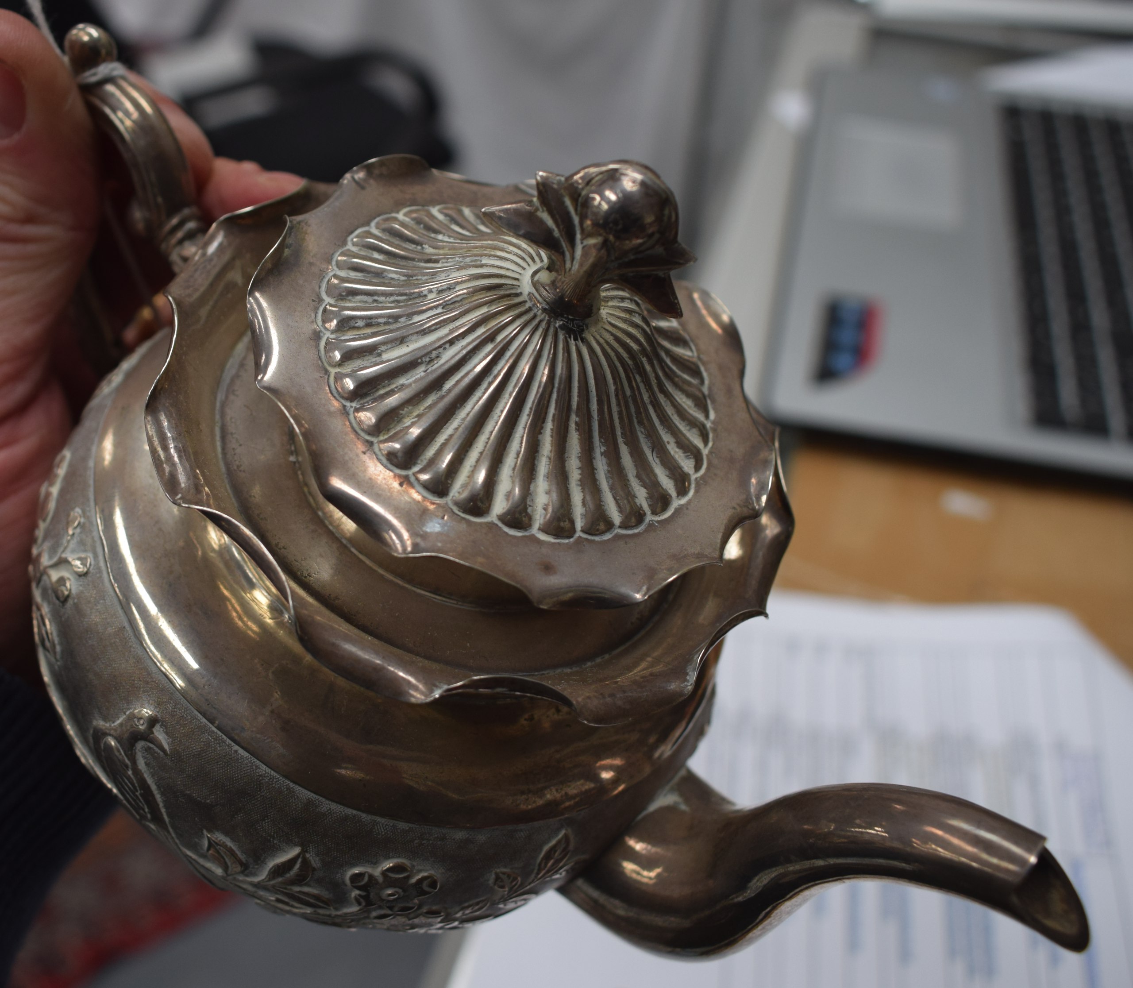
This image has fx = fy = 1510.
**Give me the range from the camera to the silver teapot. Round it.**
Roughly 25 cm.

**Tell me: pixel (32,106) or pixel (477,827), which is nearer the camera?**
Pixel (477,827).

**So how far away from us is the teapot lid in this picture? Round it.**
Roughly 25 cm.

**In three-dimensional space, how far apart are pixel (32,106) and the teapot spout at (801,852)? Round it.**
Roughly 21 cm.

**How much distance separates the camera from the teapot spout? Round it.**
Roughly 26 cm.

